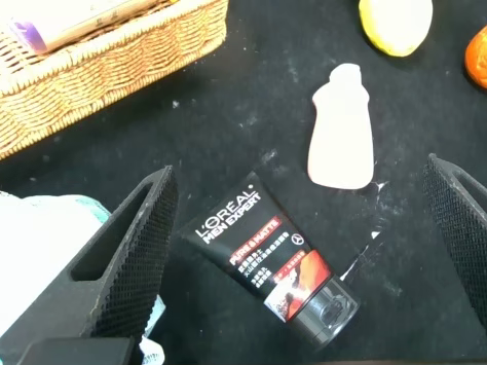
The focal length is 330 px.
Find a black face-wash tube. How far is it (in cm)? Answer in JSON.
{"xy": [246, 235], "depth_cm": 23.6}
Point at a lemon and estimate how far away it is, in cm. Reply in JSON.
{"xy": [397, 20], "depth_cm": 31.1}
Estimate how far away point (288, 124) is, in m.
0.295
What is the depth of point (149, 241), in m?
0.094
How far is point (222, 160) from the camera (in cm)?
27.0
